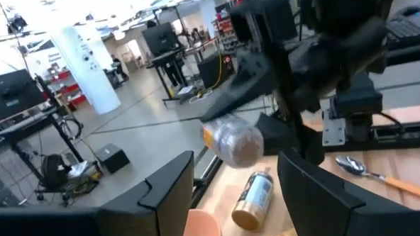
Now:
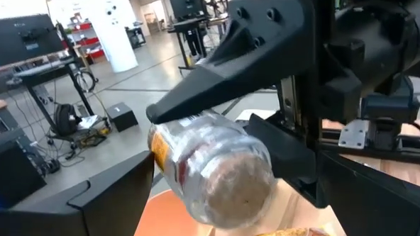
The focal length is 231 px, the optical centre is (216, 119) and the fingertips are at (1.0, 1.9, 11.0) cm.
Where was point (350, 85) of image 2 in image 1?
[305, 92]
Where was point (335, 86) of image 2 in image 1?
[298, 93]
